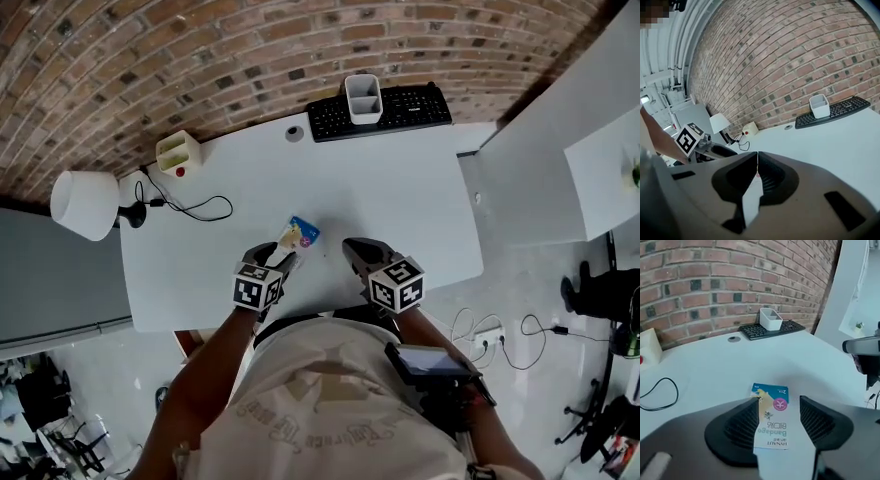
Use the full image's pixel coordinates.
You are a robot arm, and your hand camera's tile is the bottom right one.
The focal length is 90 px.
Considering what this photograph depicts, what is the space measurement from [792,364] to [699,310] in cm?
43.4

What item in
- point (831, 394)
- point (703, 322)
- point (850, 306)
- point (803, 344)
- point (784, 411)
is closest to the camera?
point (784, 411)

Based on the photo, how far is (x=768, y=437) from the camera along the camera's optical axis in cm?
14.1

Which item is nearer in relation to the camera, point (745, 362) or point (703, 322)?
point (745, 362)

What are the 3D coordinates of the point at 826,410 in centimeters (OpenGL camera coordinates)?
(5.2, -4.3, -5.8)

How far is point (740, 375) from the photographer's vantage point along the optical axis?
0.886 feet

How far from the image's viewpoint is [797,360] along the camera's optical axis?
33.2cm

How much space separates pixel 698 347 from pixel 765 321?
13.35 inches

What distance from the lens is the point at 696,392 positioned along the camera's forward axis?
216 mm

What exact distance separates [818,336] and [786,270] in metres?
0.85

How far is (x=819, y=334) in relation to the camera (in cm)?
93.0

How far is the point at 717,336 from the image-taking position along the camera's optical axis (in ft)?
1.41

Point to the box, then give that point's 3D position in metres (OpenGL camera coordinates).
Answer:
(773, 417), at (0.023, -0.115, -0.168)

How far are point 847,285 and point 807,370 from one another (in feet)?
3.29

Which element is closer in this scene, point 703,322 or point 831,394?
point 831,394

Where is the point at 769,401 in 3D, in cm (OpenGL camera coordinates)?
(1.8, -9.1, -19.4)

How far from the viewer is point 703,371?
268mm

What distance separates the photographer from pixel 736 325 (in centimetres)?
47.1
